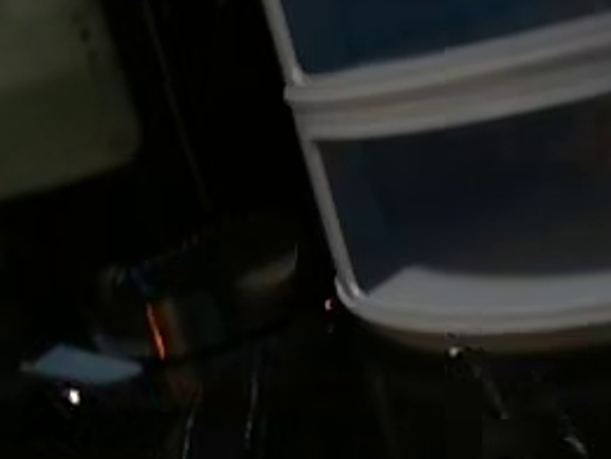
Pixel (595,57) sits 320 mm from the camera.
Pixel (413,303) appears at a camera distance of 400 mm.
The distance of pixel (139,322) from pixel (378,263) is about 134 mm.
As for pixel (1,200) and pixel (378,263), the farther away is pixel (1,200).
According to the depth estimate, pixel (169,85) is 553 mm from the camera.
